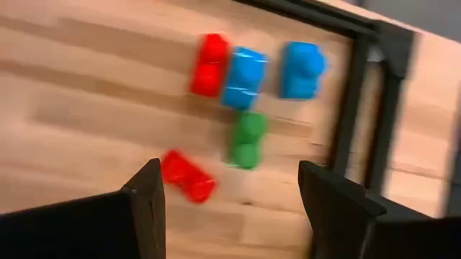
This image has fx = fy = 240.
Q1. I'd like to know the width of the loose red block at (186,176).
A1. The span of the loose red block at (186,176) from edge to edge is 31 mm.

Q2. how long the loose red block at (186,176) in real life
A2. Physically, the loose red block at (186,176) is about 64 mm in length.

Q3. Can you measure the blue block at (243,78) to the green block at (247,140)?
A3. The distance from the blue block at (243,78) to the green block at (247,140) is 64 mm.

